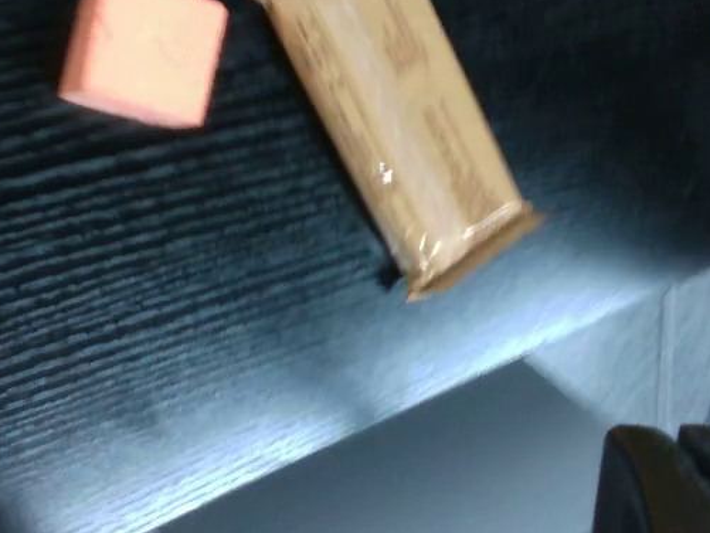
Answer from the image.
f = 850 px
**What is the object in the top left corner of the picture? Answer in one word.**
Block

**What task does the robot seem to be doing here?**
It seems to be getting ready to pick up one of the small items on the dark surface.

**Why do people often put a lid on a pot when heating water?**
A lid keeps heat and steam in, so the water boils faster.

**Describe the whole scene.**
A small orange-pink block and a shiny tan wrapped packet lie on a dark, ridged surface with a bright edge. Below the edge is a plain grey area, with a lighter tiled-looking area to the right. Part of a dark gripper shows in the bottom right corner, and the image is somewhat blurry.

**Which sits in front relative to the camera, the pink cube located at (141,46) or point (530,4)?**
pink cube located at (141,46)

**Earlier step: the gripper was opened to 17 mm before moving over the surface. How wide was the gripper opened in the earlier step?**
The gripper was opened to 17 mm.

